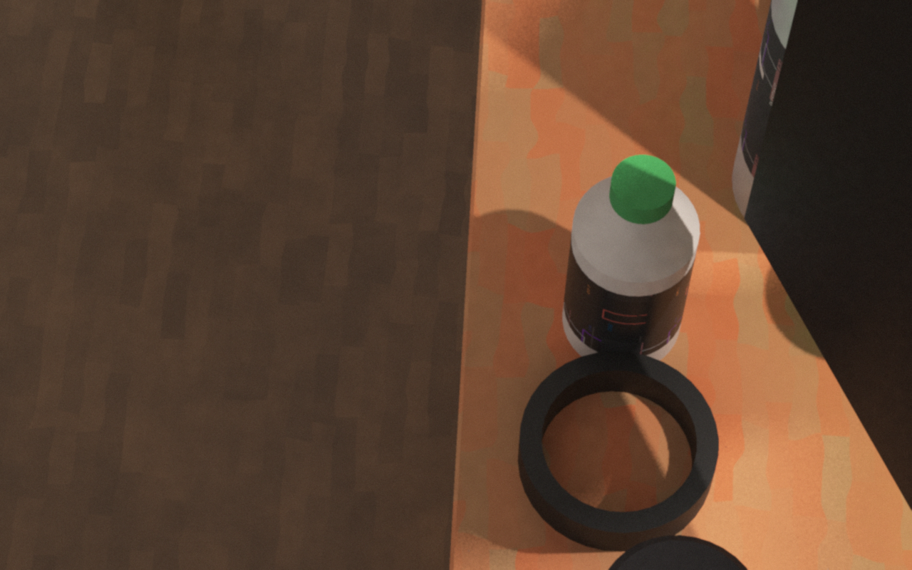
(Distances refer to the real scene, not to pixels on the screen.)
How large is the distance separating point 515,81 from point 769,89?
18.4 cm

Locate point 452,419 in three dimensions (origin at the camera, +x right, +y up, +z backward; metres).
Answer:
(-0.003, -0.130, -2.159)

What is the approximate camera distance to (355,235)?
225.6 centimetres

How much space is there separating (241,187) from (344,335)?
202mm

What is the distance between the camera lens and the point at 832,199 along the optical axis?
900 millimetres

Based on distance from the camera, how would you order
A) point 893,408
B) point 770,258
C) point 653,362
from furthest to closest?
point 653,362
point 770,258
point 893,408

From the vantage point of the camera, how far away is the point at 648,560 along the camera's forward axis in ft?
3.165

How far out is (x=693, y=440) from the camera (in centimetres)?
109.8

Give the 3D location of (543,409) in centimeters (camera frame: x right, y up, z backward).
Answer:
(4.3, -6.1, -109.4)

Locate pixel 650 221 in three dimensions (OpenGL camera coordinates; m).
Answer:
(0.090, 0.029, -1.031)

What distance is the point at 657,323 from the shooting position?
109.2 centimetres

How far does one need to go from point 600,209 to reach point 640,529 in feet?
0.509

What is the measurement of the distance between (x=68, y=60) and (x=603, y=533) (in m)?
1.422

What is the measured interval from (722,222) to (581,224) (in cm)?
14.2

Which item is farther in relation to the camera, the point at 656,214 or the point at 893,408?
the point at 656,214

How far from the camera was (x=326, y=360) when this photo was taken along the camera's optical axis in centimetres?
218.8

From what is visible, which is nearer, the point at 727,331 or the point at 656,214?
the point at 656,214

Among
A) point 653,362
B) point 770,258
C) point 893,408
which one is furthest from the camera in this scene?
point 653,362

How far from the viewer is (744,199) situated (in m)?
1.166

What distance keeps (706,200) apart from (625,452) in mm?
155

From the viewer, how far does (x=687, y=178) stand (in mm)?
1187

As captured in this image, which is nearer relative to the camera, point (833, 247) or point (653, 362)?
point (833, 247)

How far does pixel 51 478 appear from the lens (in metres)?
2.124
